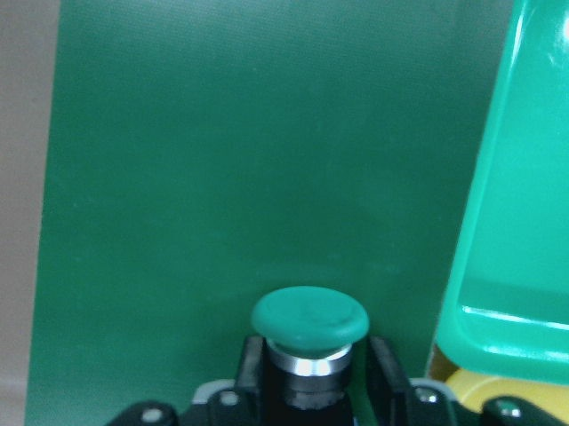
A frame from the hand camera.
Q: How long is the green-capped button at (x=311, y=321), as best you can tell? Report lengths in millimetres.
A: 40 millimetres
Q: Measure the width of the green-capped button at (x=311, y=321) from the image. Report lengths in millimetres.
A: 25 millimetres
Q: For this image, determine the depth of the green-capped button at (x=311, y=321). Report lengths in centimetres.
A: 13.6 centimetres
